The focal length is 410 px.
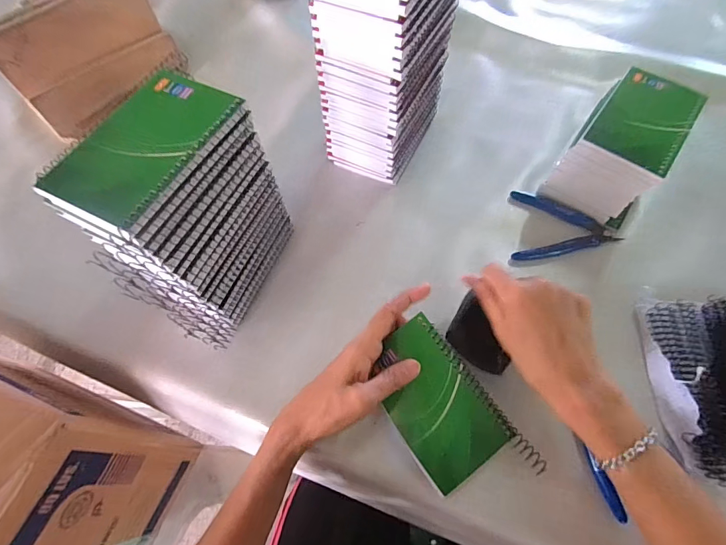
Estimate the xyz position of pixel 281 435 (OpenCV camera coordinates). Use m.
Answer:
(-0.065, 0.130, 0.327)

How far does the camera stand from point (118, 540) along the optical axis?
45.4cm

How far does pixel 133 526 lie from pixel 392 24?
0.587m

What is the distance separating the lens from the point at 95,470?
38.5 centimetres

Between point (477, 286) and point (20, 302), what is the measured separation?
488mm

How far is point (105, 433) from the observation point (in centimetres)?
39.4

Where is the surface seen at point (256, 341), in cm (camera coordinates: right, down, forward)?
(-10.6, 7.0, 41.1)

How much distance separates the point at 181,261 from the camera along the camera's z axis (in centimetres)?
31.2

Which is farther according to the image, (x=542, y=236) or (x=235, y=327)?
(x=542, y=236)

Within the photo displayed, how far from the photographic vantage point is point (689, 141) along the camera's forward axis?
0.508 metres

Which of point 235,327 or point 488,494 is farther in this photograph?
point 235,327

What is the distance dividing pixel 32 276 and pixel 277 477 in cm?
36.1

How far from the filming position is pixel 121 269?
0.271 m

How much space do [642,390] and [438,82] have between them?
38.9 cm

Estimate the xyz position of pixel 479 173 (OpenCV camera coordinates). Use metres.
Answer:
(0.141, -0.120, 0.493)

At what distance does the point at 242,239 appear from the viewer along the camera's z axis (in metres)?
0.374

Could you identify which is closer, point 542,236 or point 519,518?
point 519,518

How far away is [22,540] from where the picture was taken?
0.331 m

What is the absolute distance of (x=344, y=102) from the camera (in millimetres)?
425

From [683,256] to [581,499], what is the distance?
27.9 cm

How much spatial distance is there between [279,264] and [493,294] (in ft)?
0.743

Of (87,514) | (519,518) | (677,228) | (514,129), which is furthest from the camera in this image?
(514,129)

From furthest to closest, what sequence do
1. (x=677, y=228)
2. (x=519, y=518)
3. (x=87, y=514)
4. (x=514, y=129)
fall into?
(x=514, y=129) → (x=677, y=228) → (x=87, y=514) → (x=519, y=518)
